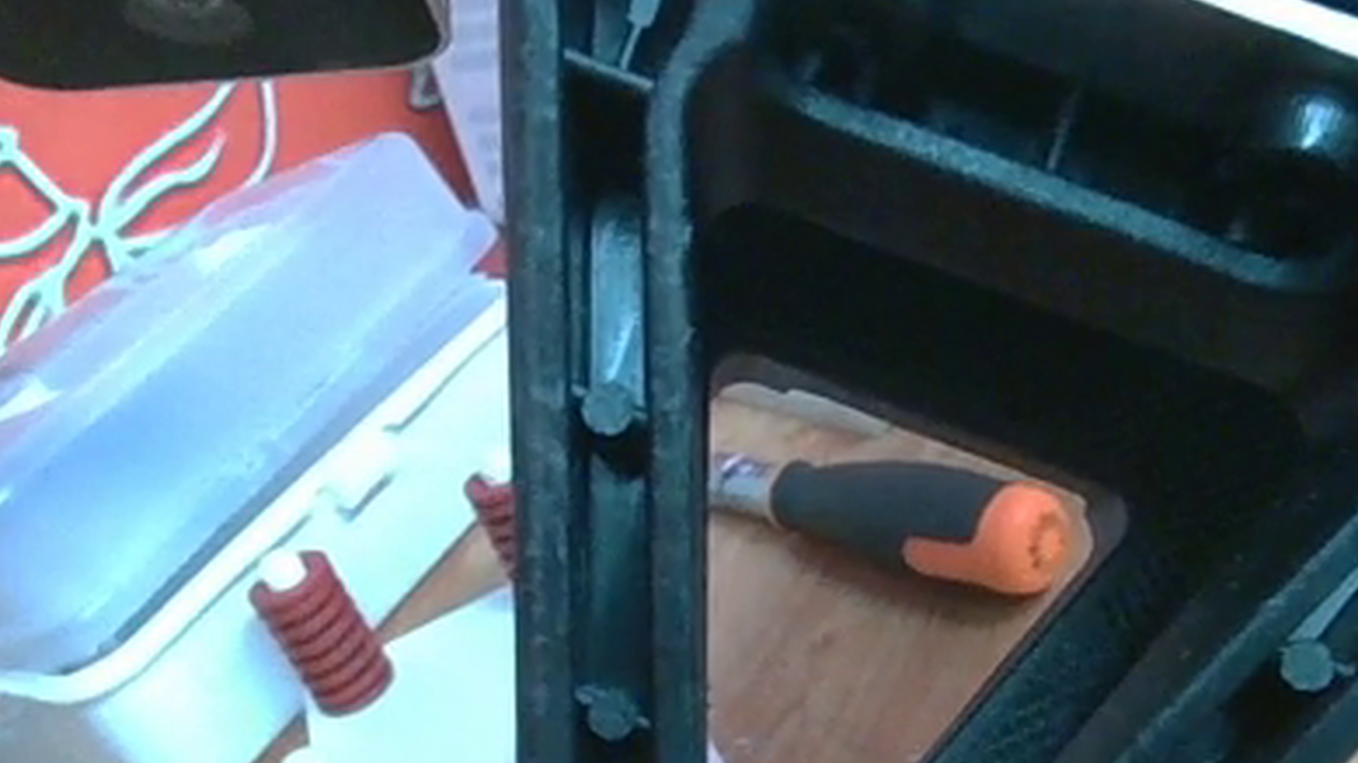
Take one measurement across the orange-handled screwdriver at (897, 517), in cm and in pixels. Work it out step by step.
Real size ≈ 3.5 cm
Endpoints: (888, 568), (909, 462)
Size in the image = sqrt((909 - 888)^2 + (568 - 462)^2) = 108 px
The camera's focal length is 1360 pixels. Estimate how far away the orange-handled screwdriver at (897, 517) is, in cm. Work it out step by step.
Depth = focal length * real size / size in the image = 1360 * 3.5 / 108 = 44.1 cm
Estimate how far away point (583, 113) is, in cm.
6.1
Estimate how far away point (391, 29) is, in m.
0.12
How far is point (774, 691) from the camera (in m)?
0.44
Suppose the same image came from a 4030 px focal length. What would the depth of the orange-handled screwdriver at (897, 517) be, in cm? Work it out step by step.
Depth = focal length * real size / size in the image = 4030 * 3.5 / 108 = 130.6 cm
